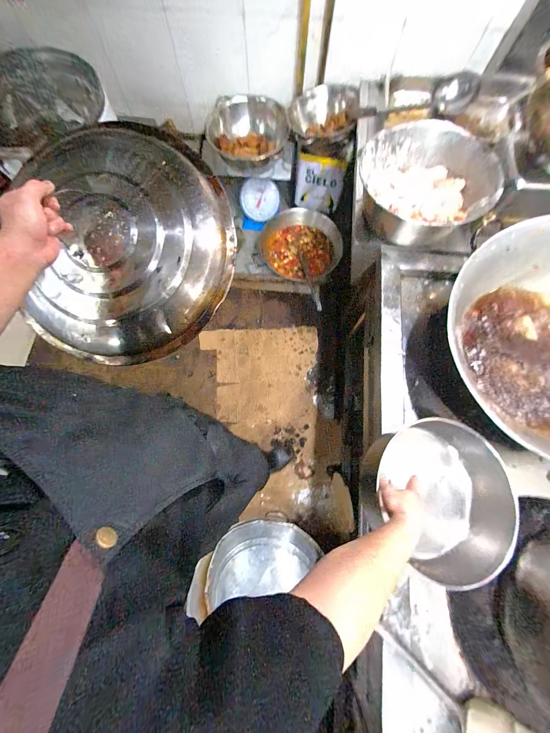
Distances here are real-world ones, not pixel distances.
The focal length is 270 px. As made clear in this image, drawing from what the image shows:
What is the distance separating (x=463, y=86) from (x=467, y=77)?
44mm

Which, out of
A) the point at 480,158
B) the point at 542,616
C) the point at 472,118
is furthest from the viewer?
the point at 472,118

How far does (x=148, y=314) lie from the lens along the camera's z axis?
1.708 ft

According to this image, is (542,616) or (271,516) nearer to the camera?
(542,616)

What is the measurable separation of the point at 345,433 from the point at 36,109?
192.2cm

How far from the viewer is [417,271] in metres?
0.842

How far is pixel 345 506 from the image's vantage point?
4.081 ft

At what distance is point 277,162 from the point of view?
127.5 cm

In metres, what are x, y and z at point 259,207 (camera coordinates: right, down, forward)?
(-0.091, -0.934, 1.583)

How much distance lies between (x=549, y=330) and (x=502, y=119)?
2.973ft

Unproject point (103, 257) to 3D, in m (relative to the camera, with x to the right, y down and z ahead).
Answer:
(-0.321, -0.204, 0.505)

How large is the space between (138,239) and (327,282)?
121.8 cm

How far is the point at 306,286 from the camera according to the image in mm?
1654

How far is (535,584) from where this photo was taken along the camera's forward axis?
483 mm

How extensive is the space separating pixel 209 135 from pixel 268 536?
180.5 centimetres

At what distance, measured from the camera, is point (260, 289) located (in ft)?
5.594

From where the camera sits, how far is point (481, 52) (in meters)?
1.121

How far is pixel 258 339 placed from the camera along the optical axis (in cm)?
156.5

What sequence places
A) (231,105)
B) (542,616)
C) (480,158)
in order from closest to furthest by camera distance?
(542,616) → (480,158) → (231,105)

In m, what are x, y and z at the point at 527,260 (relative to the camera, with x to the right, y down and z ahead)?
(0.641, -0.270, 0.685)

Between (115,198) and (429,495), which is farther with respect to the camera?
(429,495)

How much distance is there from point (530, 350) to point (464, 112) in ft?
3.217

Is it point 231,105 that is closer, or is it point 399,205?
point 399,205
